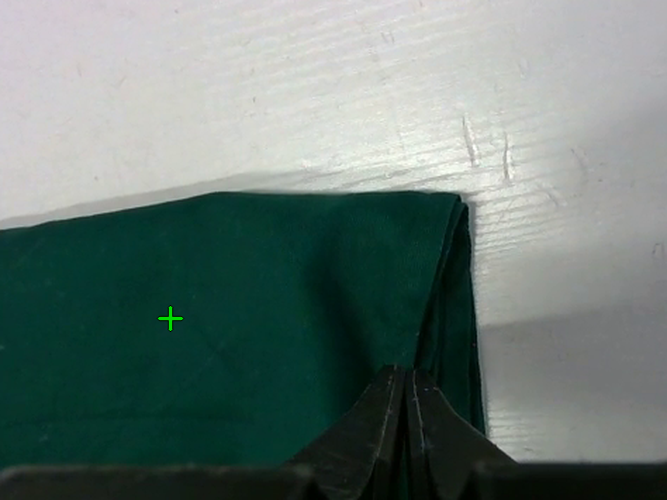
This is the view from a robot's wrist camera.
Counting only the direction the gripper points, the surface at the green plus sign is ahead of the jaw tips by 33 mm.
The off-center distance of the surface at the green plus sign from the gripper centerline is 76 mm left.
